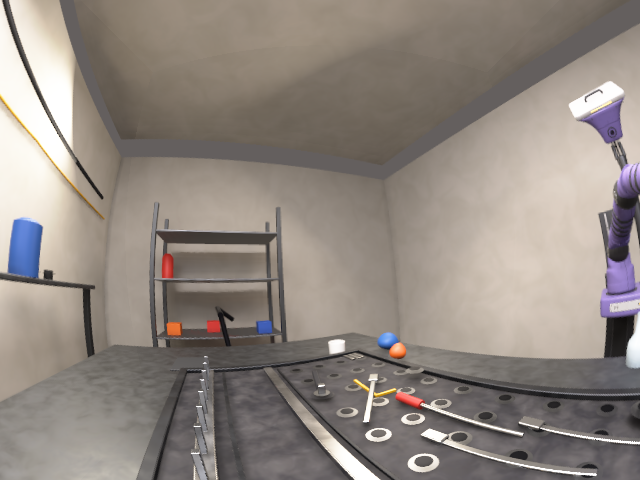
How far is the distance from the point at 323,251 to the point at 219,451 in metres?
2.82

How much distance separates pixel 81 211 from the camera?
1469mm

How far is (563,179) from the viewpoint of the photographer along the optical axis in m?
1.33

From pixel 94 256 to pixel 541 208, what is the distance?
424.5cm

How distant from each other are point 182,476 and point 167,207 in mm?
2793

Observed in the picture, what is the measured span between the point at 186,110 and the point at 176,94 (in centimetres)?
28.3

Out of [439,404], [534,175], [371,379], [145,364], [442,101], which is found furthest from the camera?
[442,101]

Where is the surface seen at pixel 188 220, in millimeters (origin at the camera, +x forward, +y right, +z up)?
(2502, -1472, 218)

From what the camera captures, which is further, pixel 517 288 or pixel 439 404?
pixel 517 288

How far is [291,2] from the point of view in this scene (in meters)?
1.21

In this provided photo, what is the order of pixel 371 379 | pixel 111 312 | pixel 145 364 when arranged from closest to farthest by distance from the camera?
pixel 371 379, pixel 145 364, pixel 111 312

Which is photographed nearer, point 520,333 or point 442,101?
point 520,333

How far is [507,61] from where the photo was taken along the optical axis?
1525mm

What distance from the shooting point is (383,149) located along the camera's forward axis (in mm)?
3474

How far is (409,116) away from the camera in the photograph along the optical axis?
8.767ft

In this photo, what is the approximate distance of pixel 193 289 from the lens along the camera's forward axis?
7.819 ft

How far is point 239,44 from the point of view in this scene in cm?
154.5

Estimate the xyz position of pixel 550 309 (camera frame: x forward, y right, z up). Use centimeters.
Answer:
(142.7, 200.0, -60.3)

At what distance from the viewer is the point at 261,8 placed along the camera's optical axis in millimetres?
1230

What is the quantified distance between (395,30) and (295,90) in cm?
116.9

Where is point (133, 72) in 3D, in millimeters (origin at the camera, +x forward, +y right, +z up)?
(1479, -1758, 1579)

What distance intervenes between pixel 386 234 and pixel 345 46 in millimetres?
2571

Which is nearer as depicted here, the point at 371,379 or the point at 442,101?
the point at 371,379
